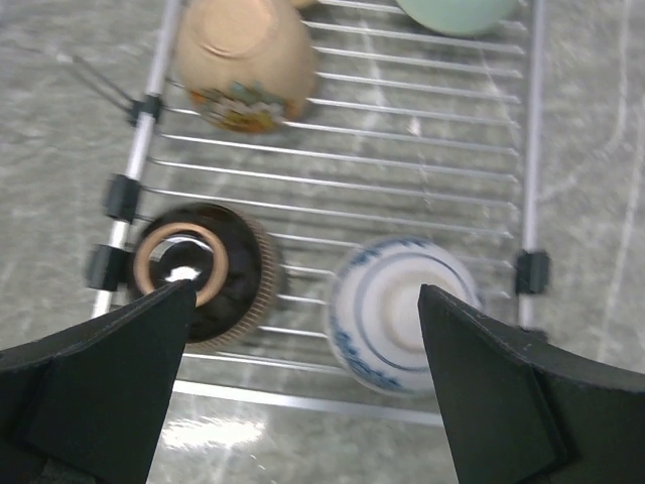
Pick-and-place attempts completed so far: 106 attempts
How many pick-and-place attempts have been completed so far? 106 attempts
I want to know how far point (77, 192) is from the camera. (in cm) Roughly 35.7 centimetres.
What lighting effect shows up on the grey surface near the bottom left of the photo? A bright glare
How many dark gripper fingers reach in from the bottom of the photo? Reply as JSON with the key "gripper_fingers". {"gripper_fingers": 2}
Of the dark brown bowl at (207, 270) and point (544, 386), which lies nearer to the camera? Pretty sure it's point (544, 386).
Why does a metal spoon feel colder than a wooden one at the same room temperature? Metal conducts heat away from your hand faster than wood does.
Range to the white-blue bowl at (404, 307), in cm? 24.2 centimetres or so.
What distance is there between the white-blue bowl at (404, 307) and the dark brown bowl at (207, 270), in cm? They're about 12.3 centimetres apart.
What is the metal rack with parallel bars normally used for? Draining and drying dishes
